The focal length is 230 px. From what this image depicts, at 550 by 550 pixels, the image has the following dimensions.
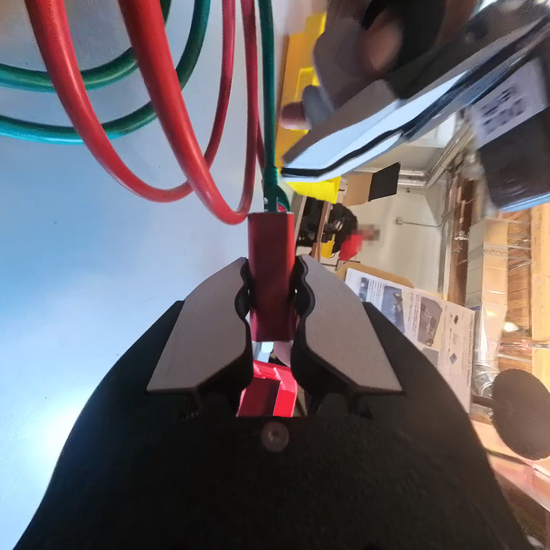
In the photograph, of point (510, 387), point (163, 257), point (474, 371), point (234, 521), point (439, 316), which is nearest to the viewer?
point (234, 521)

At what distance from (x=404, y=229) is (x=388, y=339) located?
5.558 metres

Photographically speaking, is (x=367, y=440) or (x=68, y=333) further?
(x=68, y=333)

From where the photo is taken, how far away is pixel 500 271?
2.807 meters

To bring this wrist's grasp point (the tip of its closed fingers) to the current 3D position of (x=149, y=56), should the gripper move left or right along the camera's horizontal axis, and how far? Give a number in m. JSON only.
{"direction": "left", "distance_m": 0.023}

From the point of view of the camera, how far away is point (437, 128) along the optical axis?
449.1 cm

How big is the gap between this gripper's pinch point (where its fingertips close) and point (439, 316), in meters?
0.685

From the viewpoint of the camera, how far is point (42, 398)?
0.363 feet

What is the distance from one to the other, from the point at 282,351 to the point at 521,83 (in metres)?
0.209

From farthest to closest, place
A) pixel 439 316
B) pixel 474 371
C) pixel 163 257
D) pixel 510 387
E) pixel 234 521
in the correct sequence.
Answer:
1. pixel 474 371
2. pixel 510 387
3. pixel 439 316
4. pixel 163 257
5. pixel 234 521

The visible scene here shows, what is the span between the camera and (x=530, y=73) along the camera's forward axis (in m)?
0.131

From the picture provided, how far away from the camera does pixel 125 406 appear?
0.192ft

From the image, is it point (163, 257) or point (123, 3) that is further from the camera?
point (163, 257)

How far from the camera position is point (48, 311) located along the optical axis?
0.106 meters

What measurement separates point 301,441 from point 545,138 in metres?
0.201

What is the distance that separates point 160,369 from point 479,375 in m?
3.612

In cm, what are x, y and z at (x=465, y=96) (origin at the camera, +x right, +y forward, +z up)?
(11.3, 13.7, 10.6)

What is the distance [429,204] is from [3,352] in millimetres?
6054

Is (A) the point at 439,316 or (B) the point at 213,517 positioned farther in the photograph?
(A) the point at 439,316

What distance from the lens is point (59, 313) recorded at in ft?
0.363

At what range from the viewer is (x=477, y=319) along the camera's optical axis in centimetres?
277.1

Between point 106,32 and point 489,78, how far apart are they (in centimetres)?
19.8

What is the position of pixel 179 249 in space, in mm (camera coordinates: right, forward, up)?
(-78, 188, 21)

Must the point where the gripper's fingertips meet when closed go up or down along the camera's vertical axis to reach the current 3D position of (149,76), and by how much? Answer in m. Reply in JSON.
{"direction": "up", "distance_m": 0.032}

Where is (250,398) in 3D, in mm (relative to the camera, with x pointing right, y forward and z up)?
(-35, 336, -179)

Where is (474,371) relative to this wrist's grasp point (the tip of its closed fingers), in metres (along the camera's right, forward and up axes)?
(2.171, 2.363, -1.062)

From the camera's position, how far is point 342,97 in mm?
112
